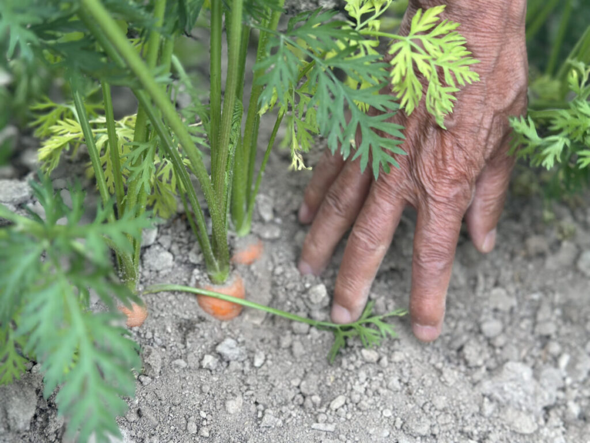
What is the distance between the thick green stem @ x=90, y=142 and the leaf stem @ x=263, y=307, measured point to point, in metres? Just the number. 0.117
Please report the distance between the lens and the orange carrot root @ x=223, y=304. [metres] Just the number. 0.428
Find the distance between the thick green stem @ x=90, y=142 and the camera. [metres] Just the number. 0.376
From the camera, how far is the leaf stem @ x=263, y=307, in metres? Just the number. 0.416
